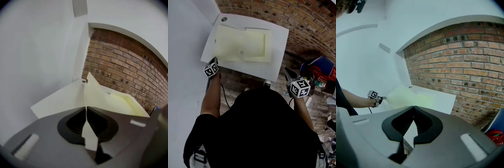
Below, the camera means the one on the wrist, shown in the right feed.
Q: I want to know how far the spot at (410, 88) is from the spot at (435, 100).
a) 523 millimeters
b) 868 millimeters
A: a
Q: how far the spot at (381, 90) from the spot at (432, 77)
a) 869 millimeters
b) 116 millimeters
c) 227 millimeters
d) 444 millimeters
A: a
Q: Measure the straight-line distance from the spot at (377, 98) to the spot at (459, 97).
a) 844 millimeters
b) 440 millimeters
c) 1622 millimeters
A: a
